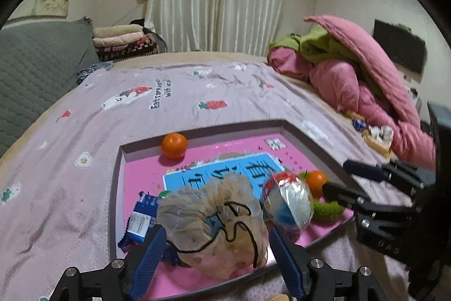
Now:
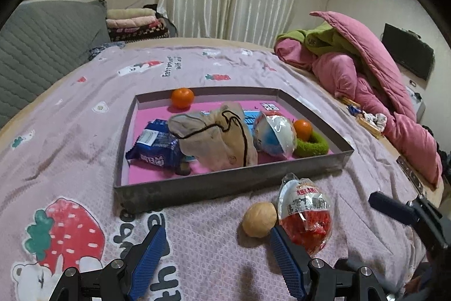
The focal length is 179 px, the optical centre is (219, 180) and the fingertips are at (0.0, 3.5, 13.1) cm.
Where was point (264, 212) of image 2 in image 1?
out of view
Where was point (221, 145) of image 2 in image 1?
[226, 254]
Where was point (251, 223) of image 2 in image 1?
out of view
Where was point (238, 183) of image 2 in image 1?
[249, 277]
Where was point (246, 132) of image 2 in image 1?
[258, 231]
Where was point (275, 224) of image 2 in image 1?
out of view
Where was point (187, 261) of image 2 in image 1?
out of view
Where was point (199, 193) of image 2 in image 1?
[207, 293]
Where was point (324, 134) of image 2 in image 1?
[337, 177]
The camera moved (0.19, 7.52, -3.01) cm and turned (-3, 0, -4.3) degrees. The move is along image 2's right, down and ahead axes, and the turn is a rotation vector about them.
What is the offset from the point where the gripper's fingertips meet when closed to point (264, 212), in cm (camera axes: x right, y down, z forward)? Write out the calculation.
Match in image 1: out of view, so can't triangulate
Depth ≈ 14.3 cm
Right of the camera = (x − centre x) × depth / focal length = (264 − 219) × 14.3 / 179 = 3.6 cm
Down from the camera = (y − centre y) × depth / focal length = (212 − 180) × 14.3 / 179 = 2.6 cm
From the fingertips = (right, down, depth) − fingertips = (3.6, 2.6, 14.3) − (0.0, 3.5, 13.1) = (3.6, -0.9, 1.2) cm
Between the fingers? maybe
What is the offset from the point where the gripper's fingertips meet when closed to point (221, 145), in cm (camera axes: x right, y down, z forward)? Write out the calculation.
Match in image 1: (226, 254)
Lens distortion: small
Corrected for the turn = (226, 254) rotated by (3, 0, 4.3) degrees = (221, 244)
Disparity in y = 244 − 145 = 99 px
Pixels from centre = 244 − 180 = 64 px
Depth = (focal length × move down − pixels from centre × move ahead) / disparity = (179 × 7.52 − 64 × (-3.01)) / 99 = (1346.08 − (-192.64)) / 99 = 1538.72 / 99 = 15.5 cm
Right of the camera = (x − centre x) × depth / focal length = (221 − 219) × 15.5 / 179 = 0.2 cm
Down from the camera = (y − centre y) × depth / focal length = (145 − 180) × 15.5 / 179 = -3.0 cm
From the fingertips = (right, down, depth) − fingertips = (0.2, -3.0, 15.5) − (0.0, 3.5, 13.1) = (0.2, -6.5, 2.4) cm
Between the fingers? no
